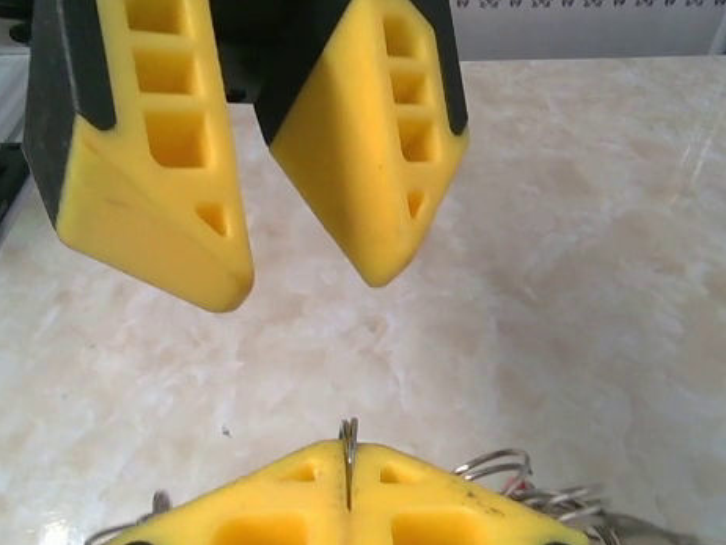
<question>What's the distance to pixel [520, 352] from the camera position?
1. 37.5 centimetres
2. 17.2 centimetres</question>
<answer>1. 37.5 centimetres</answer>
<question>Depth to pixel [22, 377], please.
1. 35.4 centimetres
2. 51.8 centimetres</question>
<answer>1. 35.4 centimetres</answer>
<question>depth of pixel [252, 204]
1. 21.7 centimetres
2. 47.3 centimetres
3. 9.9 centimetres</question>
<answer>2. 47.3 centimetres</answer>
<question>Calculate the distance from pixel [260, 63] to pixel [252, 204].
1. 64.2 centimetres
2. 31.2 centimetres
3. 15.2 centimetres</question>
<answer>2. 31.2 centimetres</answer>
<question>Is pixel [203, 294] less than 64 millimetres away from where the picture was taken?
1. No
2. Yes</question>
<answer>1. No</answer>
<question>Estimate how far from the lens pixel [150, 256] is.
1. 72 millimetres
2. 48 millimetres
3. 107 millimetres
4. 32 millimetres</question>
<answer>3. 107 millimetres</answer>
